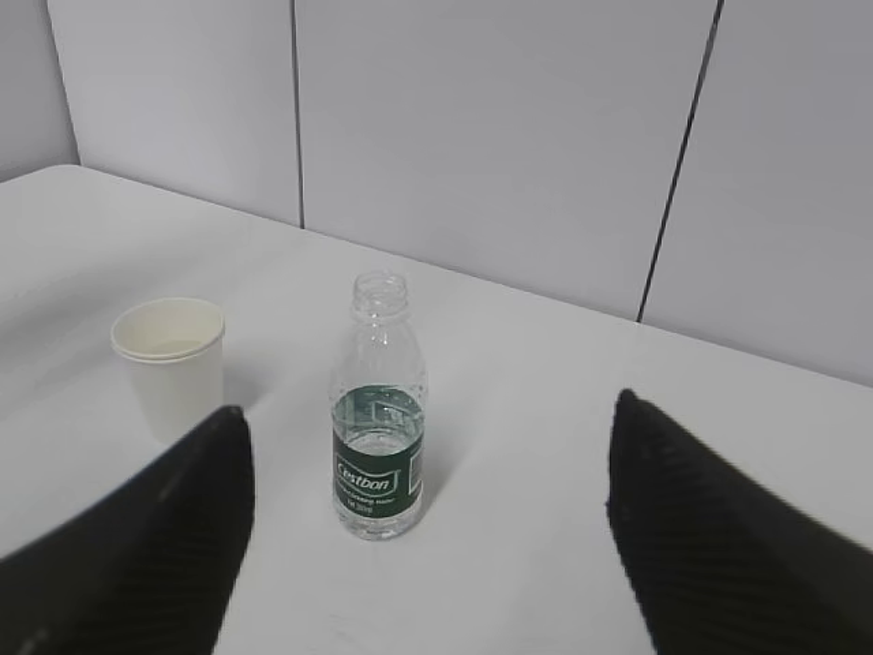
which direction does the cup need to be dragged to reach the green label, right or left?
Right
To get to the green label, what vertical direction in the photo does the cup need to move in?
Down
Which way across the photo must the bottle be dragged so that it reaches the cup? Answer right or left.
Left
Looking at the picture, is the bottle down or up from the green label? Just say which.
Up
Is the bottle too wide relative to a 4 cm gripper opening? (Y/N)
Y
